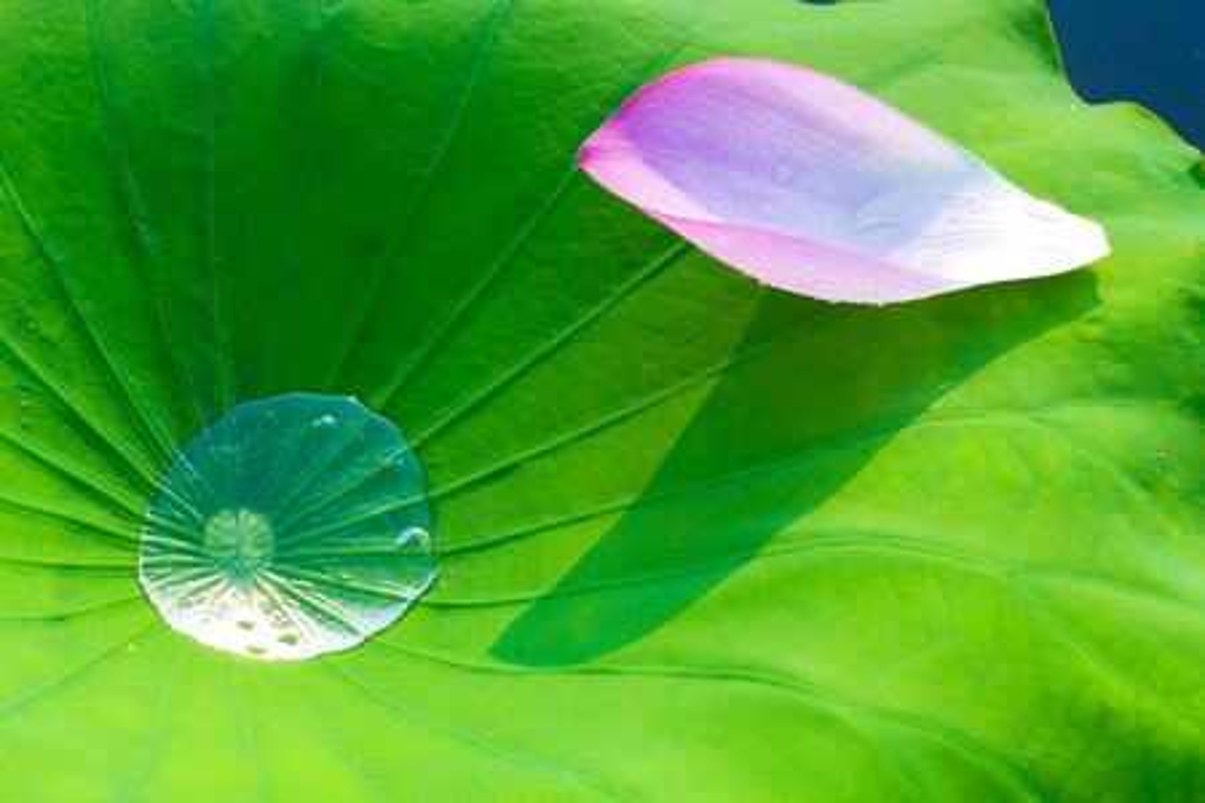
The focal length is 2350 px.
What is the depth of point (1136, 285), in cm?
42.6
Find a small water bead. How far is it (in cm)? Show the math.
Location: (290, 531)
Opposite edges: (143, 582), (424, 483)
Span in the image = sqrt((424 - 143)^2 + (582 - 483)^2) = 298 px
True span: about 5.5 cm
Distance from the camera = focal length * true span / span in the image = 2350 * 5.5 / 298 = 43.4 cm
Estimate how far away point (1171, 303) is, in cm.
42.4
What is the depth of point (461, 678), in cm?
40.7
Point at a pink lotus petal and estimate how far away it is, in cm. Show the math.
Location: (826, 188)
Opposite edges: (601, 129), (1099, 258)
Span in the image = sqrt((1099 - 601)^2 + (258 - 129)^2) = 514 px
True span: about 9.2 cm
Distance from the camera = focal length * true span / span in the image = 2350 * 9.2 / 514 = 42.1 cm
